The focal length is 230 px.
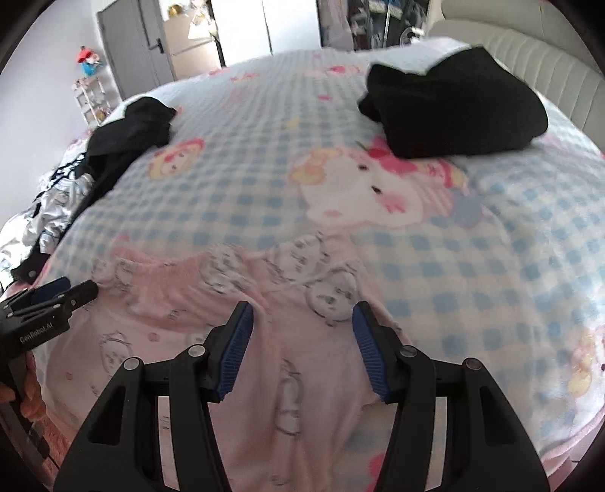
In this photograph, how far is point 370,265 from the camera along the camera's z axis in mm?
158

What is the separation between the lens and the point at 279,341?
13.4 centimetres

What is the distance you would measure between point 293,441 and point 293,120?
0.405m

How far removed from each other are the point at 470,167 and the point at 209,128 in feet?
1.497

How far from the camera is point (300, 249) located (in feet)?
0.523

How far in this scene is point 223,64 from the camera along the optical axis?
144.7 cm

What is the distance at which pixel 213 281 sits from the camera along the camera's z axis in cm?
13.8

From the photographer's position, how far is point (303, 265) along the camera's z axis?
0.154 meters

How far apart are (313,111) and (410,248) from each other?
1.059 ft

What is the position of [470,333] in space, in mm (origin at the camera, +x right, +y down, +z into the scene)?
(107, 55, 109)

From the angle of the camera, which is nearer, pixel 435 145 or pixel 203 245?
pixel 203 245

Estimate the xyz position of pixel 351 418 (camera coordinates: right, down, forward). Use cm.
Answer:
(2.8, 9.4, 9.9)

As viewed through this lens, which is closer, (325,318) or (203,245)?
(325,318)

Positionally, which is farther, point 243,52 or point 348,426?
point 243,52

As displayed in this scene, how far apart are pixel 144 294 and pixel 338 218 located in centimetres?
17.0

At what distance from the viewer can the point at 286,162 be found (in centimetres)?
27.0

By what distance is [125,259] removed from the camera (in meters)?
0.163
